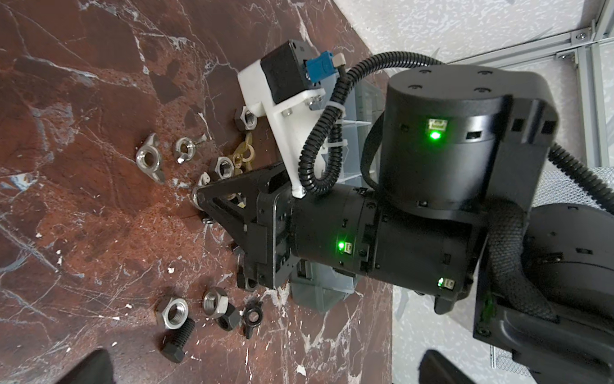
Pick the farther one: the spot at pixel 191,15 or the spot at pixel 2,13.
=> the spot at pixel 191,15
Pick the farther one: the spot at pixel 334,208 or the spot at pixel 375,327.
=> the spot at pixel 375,327
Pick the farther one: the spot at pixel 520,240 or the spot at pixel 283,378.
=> the spot at pixel 283,378
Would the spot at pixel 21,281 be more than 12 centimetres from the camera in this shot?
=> yes
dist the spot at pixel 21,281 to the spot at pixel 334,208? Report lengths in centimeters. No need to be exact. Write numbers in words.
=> twenty centimetres
